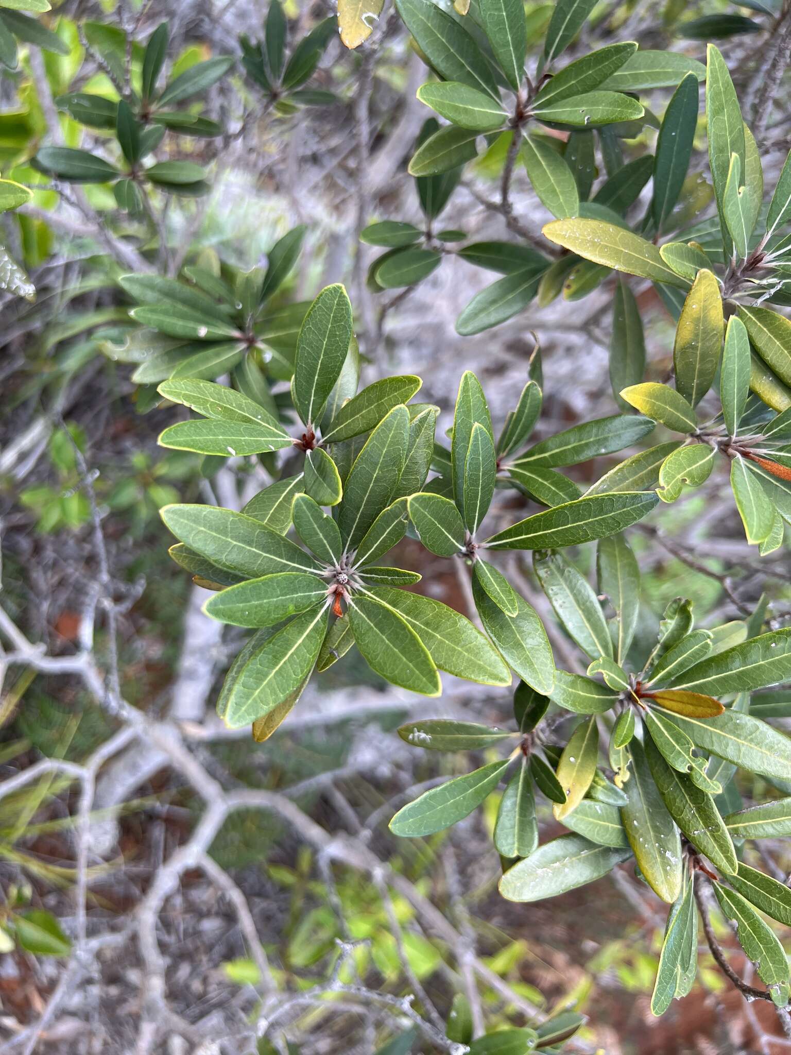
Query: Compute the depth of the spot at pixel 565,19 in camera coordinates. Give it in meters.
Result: 0.348 meters.
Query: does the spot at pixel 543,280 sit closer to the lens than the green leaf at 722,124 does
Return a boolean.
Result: False
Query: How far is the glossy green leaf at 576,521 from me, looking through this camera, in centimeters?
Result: 28.4 centimeters.
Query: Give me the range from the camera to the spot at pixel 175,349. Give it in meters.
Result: 0.404 meters.
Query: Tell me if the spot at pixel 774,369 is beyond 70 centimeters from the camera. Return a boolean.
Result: False
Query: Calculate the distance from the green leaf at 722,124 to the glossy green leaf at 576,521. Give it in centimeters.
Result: 17.3 centimeters.
